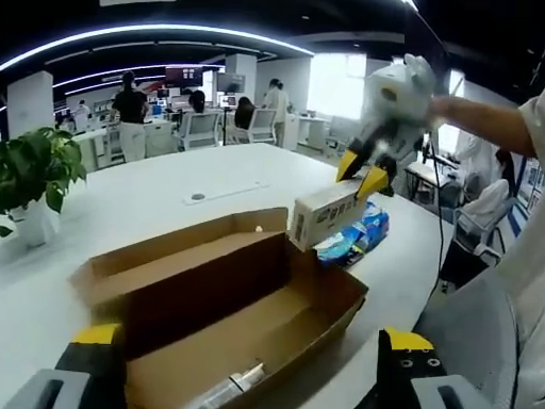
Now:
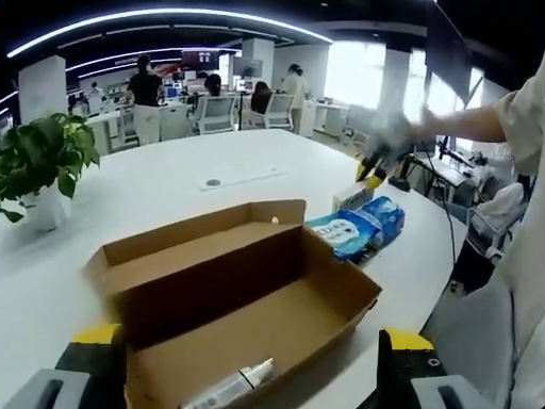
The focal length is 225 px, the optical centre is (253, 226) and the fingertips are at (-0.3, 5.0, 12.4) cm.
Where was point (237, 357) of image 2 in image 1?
[227, 363]
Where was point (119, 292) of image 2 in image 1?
[108, 302]
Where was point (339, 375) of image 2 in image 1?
[329, 379]
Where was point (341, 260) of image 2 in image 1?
[325, 264]
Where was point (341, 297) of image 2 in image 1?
[327, 300]
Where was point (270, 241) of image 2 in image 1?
[254, 248]
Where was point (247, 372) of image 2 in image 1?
[238, 378]
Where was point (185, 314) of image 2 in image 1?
[174, 324]
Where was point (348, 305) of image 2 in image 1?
[335, 306]
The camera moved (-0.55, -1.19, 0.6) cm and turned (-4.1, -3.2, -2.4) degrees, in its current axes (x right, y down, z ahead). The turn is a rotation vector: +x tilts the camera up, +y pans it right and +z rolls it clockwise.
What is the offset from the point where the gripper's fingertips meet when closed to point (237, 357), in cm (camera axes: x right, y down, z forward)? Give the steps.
Same point in image 1: (227, 363)
Lens distortion: too large to triangulate
Depth by eye ~ 24.4 cm
Right of the camera ~ -2.0 cm
Down from the camera ~ 16.1 cm
From the fingertips = (right, down, depth) - fingertips = (-2.0, 16.1, 24.4) - (-0.3, 5.0, 12.4) = (-1.7, 11.1, 12.0) cm
Is that point where the fingertips would close? no
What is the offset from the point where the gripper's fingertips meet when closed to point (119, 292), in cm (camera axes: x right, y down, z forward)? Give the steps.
Same point in image 1: (108, 302)
Lens distortion: too large to triangulate
Depth by eye ~ 20.9 cm
Right of the camera ~ -14.8 cm
Down from the camera ~ 7.3 cm
From the fingertips = (right, down, depth) - fingertips = (-14.8, 7.3, 20.9) - (-0.3, 5.0, 12.4) = (-14.5, 2.3, 8.5) cm
Is that point where the fingertips would close? no
